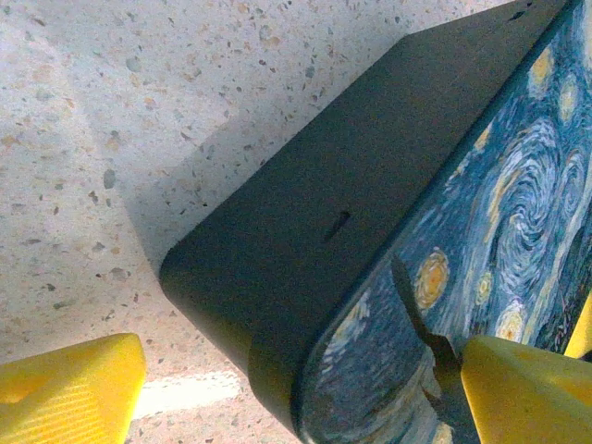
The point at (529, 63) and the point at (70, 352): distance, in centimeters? 13.2 centimetres
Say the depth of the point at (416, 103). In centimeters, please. 10.7 centimetres
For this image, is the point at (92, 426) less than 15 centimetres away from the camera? yes
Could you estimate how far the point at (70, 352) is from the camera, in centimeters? 7.8 centimetres
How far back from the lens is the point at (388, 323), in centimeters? 7.2 centimetres
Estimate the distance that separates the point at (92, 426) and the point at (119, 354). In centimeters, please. 1.5 centimetres
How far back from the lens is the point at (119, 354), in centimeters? 8.3 centimetres
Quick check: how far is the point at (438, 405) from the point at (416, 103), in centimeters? 8.4 centimetres
